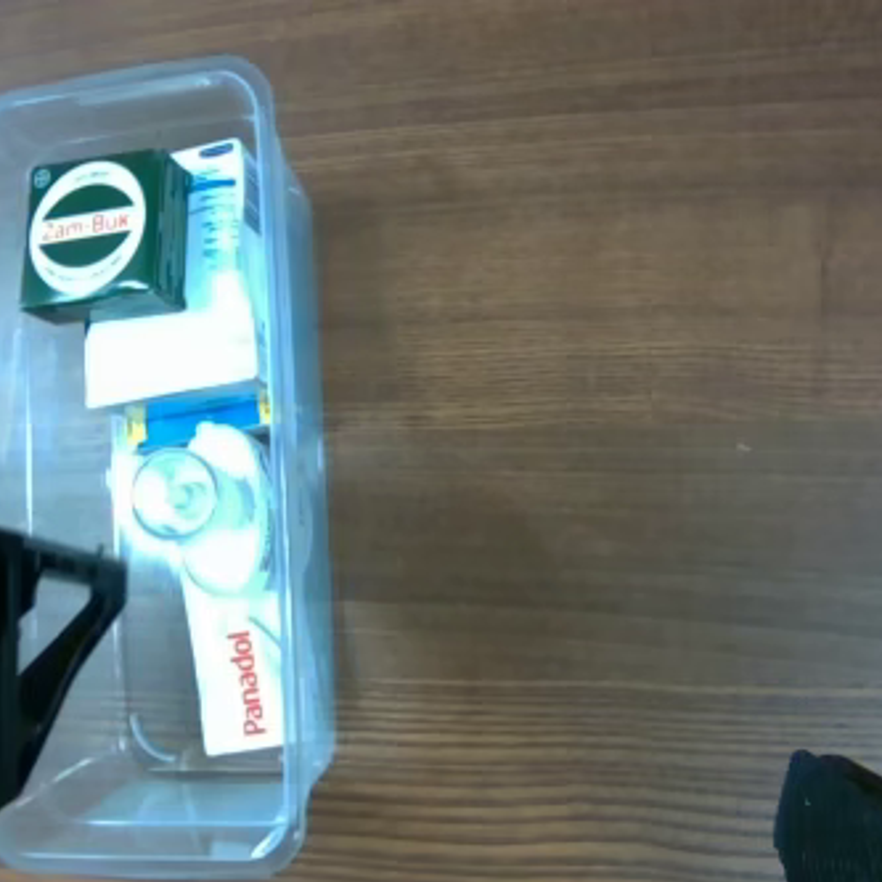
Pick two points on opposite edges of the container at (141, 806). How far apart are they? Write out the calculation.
Actual size: about 31.6 cm
Edges: (141, 66), (161, 876)
Apparent size = sqrt((161 - 141)^2 + (876 - 66)^2) = 810 px
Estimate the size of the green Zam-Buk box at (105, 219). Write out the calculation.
Actual size: about 6.5 cm
Edges: (105, 157), (105, 319)
Apparent size = 319 - 157 = 162 px
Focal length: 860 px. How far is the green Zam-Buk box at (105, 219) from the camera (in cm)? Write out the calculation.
Depth = focal length * actual size / apparent size = 860 * 6.5 / 162 = 34.5 cm
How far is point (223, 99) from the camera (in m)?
0.347
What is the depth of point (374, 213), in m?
0.429
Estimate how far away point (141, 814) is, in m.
0.367
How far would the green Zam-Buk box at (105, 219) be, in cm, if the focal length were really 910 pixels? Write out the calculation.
Depth = focal length * actual size / apparent size = 910 * 6.5 / 162 = 36.5 cm
